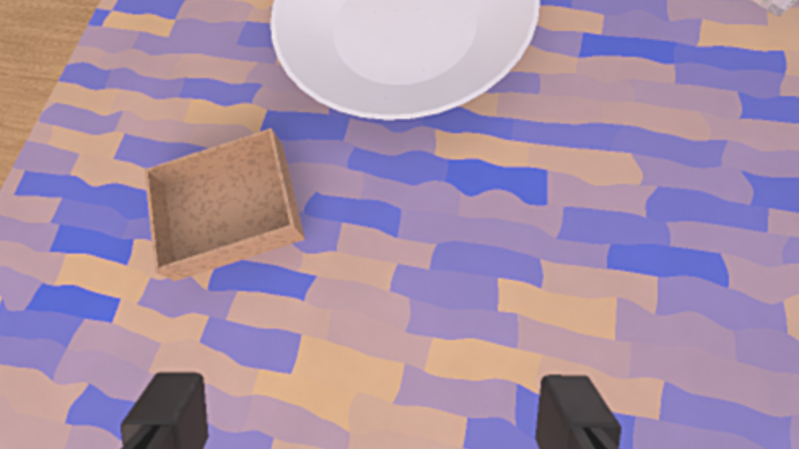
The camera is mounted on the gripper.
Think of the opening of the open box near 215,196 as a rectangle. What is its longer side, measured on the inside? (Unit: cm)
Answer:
8
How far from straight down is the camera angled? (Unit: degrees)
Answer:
20
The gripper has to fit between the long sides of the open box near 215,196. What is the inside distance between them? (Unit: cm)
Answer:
6
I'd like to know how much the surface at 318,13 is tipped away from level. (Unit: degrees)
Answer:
28
